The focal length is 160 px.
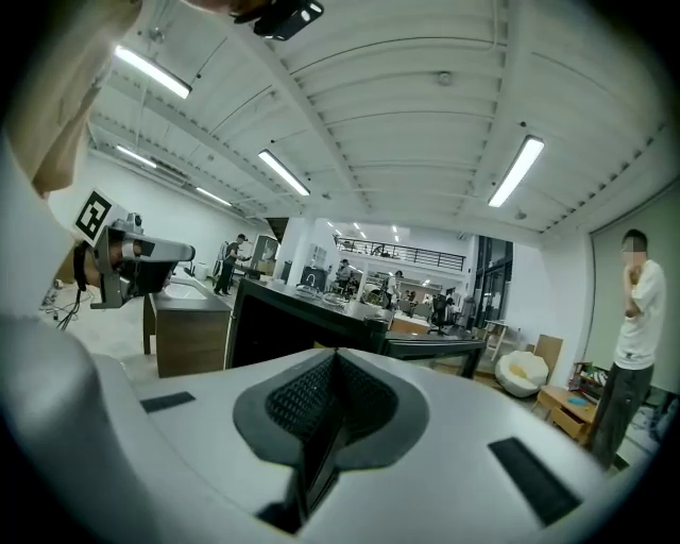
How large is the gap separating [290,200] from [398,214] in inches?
101.08

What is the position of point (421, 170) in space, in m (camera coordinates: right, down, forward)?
(1.085, -1.359, 1.849)

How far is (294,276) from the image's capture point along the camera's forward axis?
3644 mm

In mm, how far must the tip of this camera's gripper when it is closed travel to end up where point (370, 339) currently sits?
129

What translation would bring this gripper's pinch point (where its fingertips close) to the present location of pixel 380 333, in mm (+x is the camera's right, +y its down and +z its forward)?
(62, 33, 103)

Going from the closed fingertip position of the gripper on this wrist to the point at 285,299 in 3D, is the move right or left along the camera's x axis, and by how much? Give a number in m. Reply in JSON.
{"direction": "left", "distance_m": 0.104}

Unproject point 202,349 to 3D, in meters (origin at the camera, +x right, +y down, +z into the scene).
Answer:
(-0.867, 0.490, 0.765)

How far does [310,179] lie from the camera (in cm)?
271.9

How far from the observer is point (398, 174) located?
207.3cm

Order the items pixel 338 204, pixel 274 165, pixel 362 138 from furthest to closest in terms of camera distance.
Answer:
1. pixel 338 204
2. pixel 274 165
3. pixel 362 138

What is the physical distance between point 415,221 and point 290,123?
2.64m

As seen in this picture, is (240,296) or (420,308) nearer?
(240,296)

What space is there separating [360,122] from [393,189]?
123.4 cm

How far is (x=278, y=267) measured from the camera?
3962mm

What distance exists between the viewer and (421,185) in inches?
84.47

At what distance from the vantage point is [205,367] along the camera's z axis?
0.79m

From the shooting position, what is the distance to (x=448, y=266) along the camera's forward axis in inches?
154.51

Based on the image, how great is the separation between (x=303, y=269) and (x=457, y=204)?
3441mm

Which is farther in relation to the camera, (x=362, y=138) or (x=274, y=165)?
(x=274, y=165)

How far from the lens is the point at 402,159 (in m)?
1.78

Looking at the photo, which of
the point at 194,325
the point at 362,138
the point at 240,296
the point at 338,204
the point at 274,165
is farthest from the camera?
the point at 338,204

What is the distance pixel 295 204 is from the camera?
3872 millimetres

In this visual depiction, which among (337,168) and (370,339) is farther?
(337,168)

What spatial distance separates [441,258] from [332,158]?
12.247 ft

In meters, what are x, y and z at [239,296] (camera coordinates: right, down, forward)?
(-0.260, 0.067, 0.371)

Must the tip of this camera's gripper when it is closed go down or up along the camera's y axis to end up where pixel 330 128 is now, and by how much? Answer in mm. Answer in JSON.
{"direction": "up", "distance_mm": 1730}

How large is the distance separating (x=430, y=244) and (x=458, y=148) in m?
2.91
